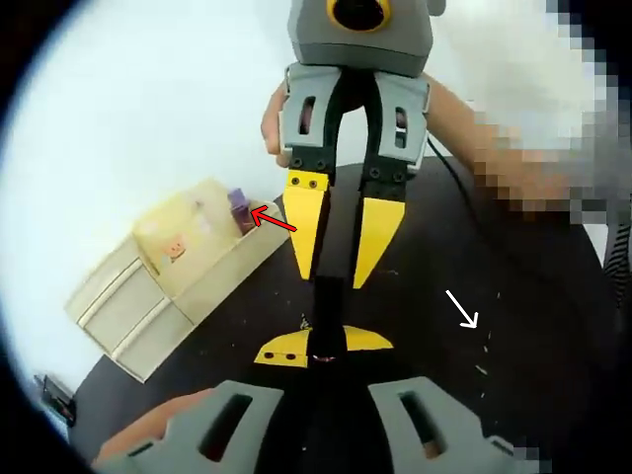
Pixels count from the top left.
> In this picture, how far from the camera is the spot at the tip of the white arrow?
12.2 centimetres
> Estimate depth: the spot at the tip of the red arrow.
34.0 centimetres
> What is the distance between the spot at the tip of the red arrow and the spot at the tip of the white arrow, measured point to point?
34.1 centimetres
